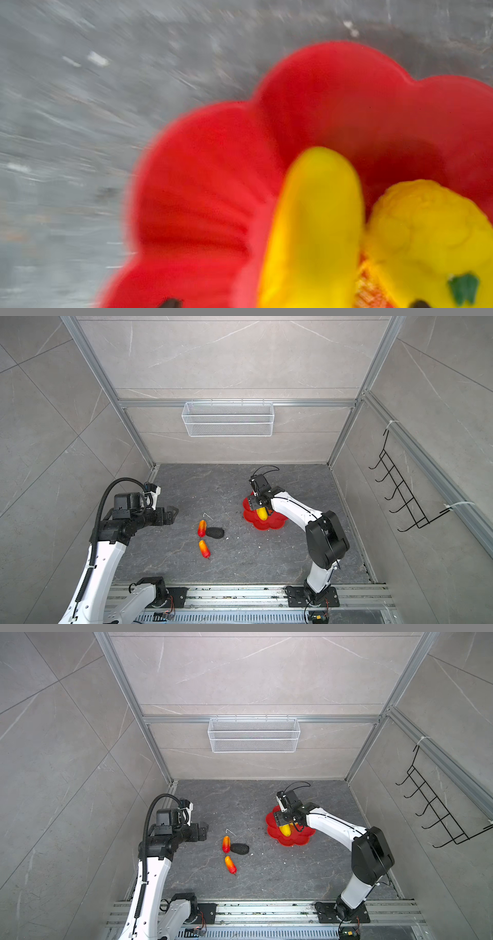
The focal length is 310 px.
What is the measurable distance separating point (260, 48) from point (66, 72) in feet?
0.389

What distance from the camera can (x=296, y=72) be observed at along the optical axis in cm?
14.7

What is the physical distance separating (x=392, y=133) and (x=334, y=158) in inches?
1.63

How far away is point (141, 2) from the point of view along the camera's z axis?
0.683ft

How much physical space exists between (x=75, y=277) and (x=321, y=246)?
147 mm

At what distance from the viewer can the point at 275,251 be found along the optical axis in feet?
0.474

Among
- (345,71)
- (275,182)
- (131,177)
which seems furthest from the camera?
(131,177)

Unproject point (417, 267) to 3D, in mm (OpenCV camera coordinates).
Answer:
(75, 46, 126)

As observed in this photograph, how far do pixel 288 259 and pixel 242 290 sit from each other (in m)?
0.056

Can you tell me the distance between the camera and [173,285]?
165 millimetres

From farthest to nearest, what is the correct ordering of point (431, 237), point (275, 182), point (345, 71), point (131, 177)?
point (131, 177)
point (275, 182)
point (345, 71)
point (431, 237)

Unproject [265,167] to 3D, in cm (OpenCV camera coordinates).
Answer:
(1.2, 0.7, 16.5)

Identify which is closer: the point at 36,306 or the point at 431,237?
the point at 431,237

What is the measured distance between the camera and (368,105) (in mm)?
154

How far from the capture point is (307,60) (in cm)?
14.6

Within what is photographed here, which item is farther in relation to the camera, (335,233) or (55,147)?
(55,147)

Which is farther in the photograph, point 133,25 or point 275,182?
point 133,25

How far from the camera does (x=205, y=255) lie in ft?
0.559

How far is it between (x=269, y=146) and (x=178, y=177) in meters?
0.045

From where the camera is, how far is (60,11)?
21.2 centimetres

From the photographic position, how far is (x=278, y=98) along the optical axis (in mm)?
150

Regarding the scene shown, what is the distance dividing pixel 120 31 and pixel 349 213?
0.174 m

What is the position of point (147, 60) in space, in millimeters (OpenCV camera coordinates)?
(-59, -56, 205)
